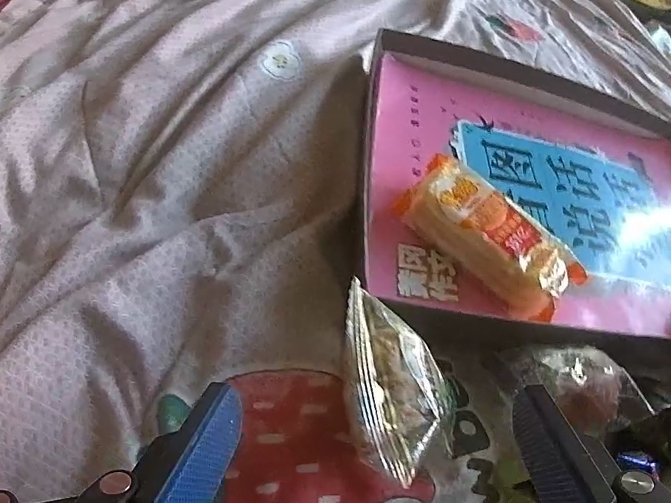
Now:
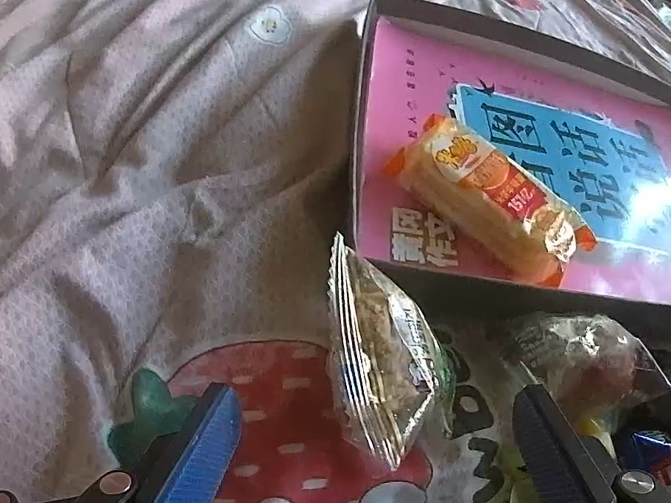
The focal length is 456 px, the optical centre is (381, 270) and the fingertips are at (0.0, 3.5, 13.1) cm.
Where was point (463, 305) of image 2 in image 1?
[463, 338]
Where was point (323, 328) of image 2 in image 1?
[337, 359]
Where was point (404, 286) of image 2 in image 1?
[410, 322]
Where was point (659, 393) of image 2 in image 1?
[642, 418]
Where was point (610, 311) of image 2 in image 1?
[598, 342]
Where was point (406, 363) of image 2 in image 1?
[414, 394]
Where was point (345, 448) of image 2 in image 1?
[359, 469]
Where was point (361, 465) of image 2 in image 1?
[374, 484]
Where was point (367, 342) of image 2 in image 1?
[381, 375]
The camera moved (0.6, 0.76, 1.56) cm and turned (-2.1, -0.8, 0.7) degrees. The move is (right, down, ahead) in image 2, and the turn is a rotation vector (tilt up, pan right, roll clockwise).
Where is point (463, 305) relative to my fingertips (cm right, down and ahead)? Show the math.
Match in image 1: (463, 338)
Lens distortion: small
Corrected for the turn = (463, 338) rotated by (2.1, 0.8, -0.7) degrees = (470, 320)
Parallax in y = 320 − 305 = 15 px
Pixels from centre = 320 − 270 = 50 px
Depth = (focal length × move down − pixels from centre × move ahead) ÷ parallax = (456 × 0.76 − 50 × 1.56) ÷ 15 = (346.56 − 78) ÷ 15 = 268.56 ÷ 15 = 17.9 cm
Right of the camera = (x − centre x) × depth ÷ focal length = (463 − 381) × 17.9 ÷ 456 = 3.2 cm
Down from the camera = (y − centre y) × depth ÷ focal length = (305 − 270) × 17.9 ÷ 456 = 1.4 cm
Offset = (right, down, depth) − fingertips = (3.2, 1.4, 17.9) − (0.0, 3.5, 13.1) = (3.2, -2.1, 4.8) cm
Between the fingers? no
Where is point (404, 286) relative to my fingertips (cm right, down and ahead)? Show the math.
Match in image 1: (410, 322)
Lens distortion: small
Corrected for the turn = (410, 322) rotated by (2.1, 0.8, -0.7) degrees = (417, 305)
Parallax in y = 305 − 286 = 19 px
Pixels from centre = 305 − 270 = 35 px
Depth = (focal length × move down − pixels from centre × move ahead) ÷ parallax = (456 × 0.76 − 35 × 1.56) ÷ 19 = (346.56 − 54.6) ÷ 19 = 291.96 ÷ 19 = 15.4 cm
Right of the camera = (x − centre x) × depth ÷ focal length = (404 − 381) × 15.4 ÷ 456 = 0.8 cm
Down from the camera = (y − centre y) × depth ÷ focal length = (286 − 270) × 15.4 ÷ 456 = 0.5 cm
Offset = (right, down, depth) − fingertips = (0.8, 0.5, 15.4) − (0.0, 3.5, 13.1) = (0.8, -3.0, 2.3) cm
Between the fingers? no
